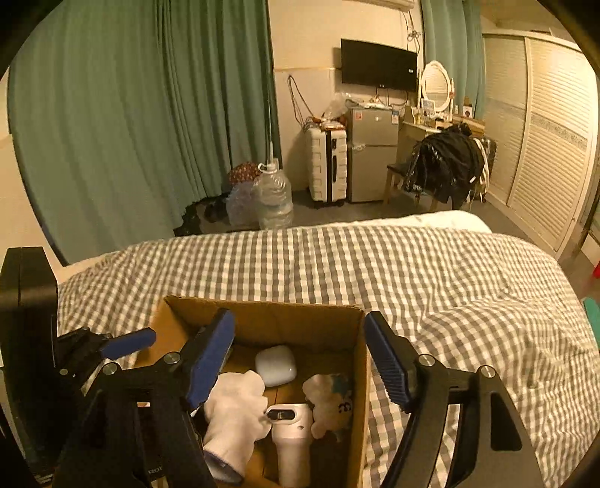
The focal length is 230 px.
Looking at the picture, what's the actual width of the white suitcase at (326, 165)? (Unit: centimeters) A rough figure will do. That'd be about 30 centimeters.
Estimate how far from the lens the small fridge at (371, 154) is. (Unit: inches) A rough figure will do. 65 inches from the camera.
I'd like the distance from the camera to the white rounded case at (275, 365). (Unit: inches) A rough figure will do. Close to 10 inches.
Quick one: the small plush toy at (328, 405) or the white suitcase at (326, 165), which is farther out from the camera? I think the white suitcase.
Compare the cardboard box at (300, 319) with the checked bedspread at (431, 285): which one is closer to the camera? The cardboard box is closest.
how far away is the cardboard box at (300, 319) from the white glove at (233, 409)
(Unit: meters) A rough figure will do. roughly 0.12 meters
